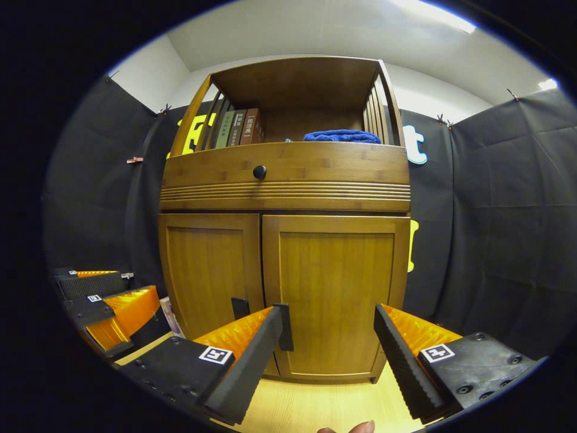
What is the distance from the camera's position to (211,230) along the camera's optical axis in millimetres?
365

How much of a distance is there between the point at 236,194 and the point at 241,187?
0.70 inches

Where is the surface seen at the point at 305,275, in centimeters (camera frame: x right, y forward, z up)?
(2.8, 33.4, -12.1)

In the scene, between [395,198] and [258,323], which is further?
[395,198]

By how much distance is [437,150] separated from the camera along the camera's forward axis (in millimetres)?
838

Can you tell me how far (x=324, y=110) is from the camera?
73.7 cm

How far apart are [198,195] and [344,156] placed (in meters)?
0.30

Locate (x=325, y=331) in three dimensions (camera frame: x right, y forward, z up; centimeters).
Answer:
(6.4, 32.4, -26.8)

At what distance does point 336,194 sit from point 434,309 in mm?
1131

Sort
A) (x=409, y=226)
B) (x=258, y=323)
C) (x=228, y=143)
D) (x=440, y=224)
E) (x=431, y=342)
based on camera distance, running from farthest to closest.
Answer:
(x=440, y=224), (x=228, y=143), (x=409, y=226), (x=258, y=323), (x=431, y=342)

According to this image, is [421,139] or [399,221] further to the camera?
[421,139]

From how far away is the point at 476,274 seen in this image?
569mm

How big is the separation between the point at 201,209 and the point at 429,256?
105.7 centimetres

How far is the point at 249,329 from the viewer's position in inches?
4.25

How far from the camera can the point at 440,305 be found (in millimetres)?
756

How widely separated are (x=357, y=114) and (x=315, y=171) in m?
0.62

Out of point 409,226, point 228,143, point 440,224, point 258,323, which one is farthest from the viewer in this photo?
point 440,224

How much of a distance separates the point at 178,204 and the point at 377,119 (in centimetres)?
62.9

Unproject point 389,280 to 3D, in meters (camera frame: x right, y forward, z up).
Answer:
(0.186, 0.306, -0.138)

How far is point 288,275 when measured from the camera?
1.114 ft

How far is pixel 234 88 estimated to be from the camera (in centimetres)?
57.4

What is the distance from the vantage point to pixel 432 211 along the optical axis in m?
0.82

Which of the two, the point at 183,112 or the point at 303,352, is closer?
the point at 303,352
